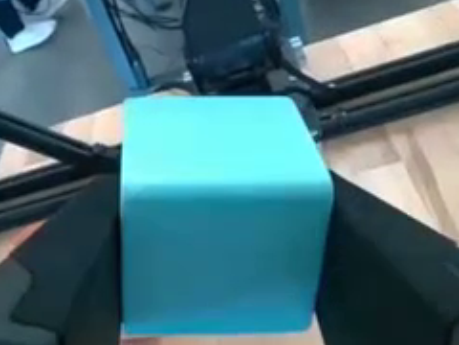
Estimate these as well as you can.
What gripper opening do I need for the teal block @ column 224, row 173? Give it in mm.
30 millimeters
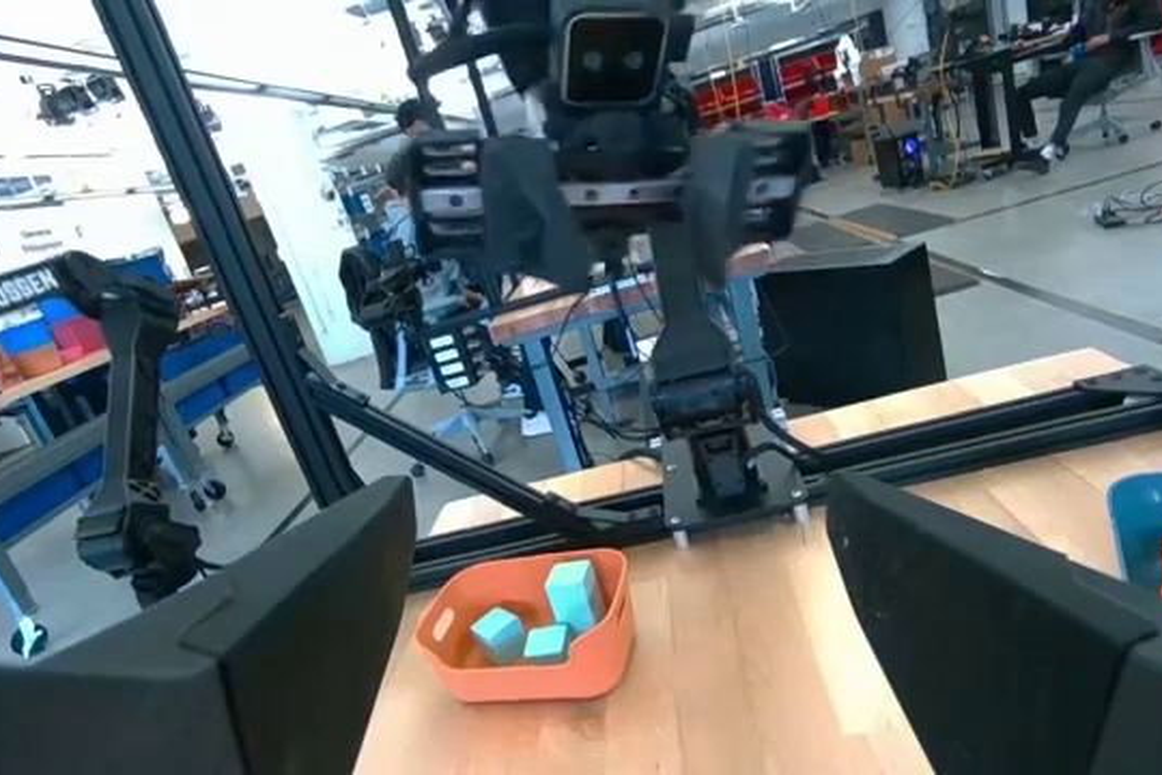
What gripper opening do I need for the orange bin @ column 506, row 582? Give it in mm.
107 millimeters
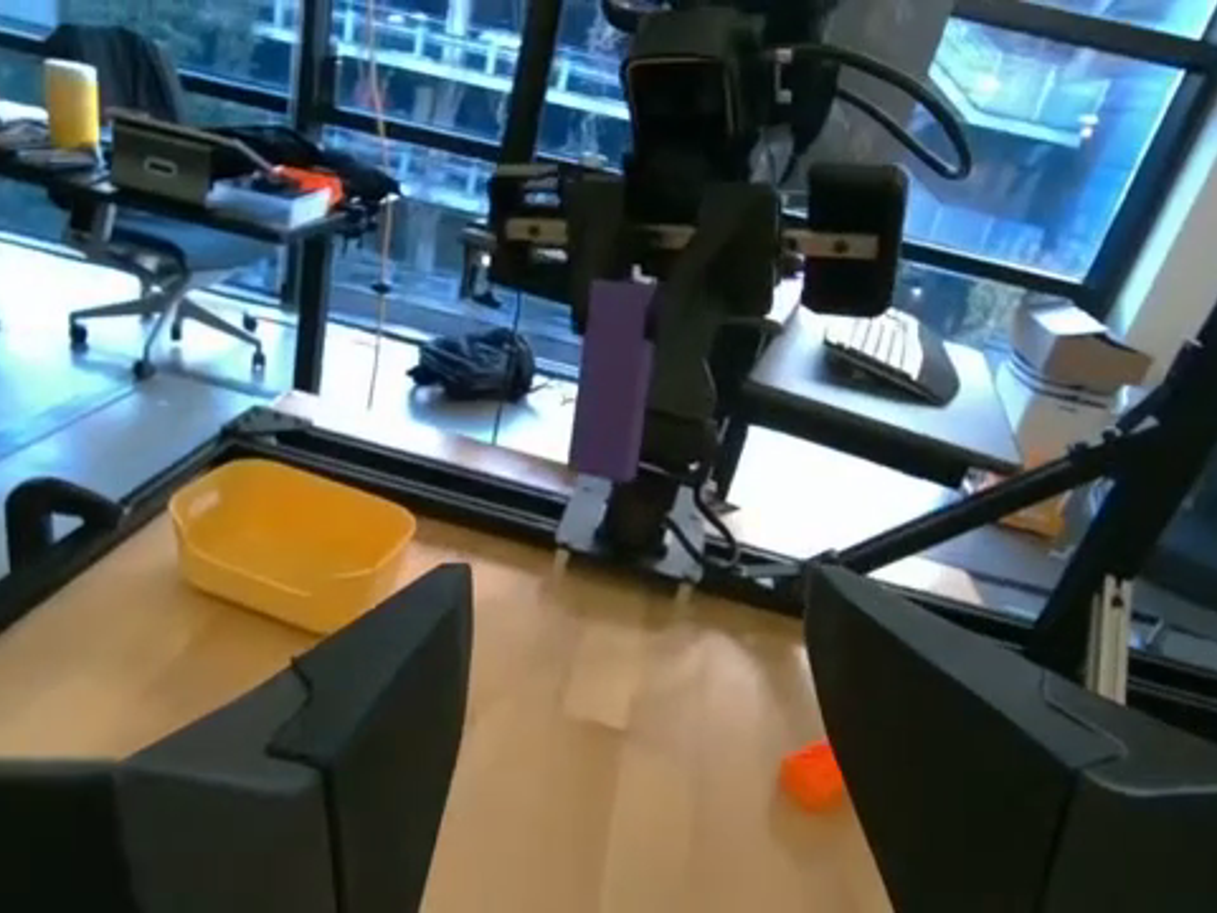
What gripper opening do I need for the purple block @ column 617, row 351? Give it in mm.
32 millimeters
